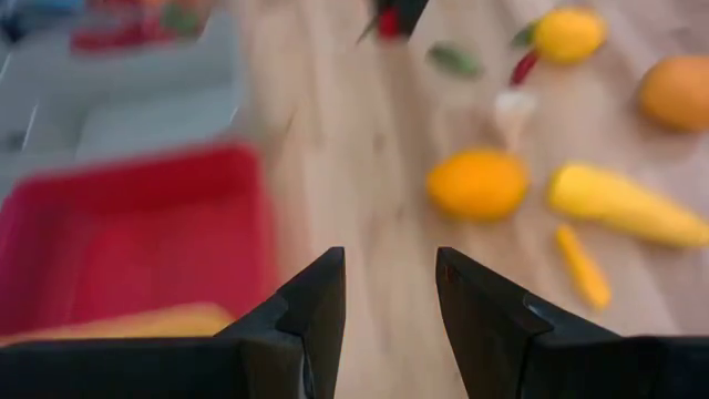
lens-to-surface at <134, 221> distance:
31.6 centimetres.
the surface at <476, 375> or the surface at <540, 223> in front:
The surface at <476, 375>.
point-to-point distance the surface at <193, 268>–the surface at <219, 72>:
20.1 centimetres.
the surface at <219, 72>/the surface at <536, 221> closer to camera:
The surface at <536, 221>.
the surface at <414, 177> distance from viewpoint:
32.5 centimetres.
the surface at <193, 268> z distance from camera:
29.3 centimetres.
the surface at <536, 221> to the surface at <414, 177> straight line:
10.9 centimetres.
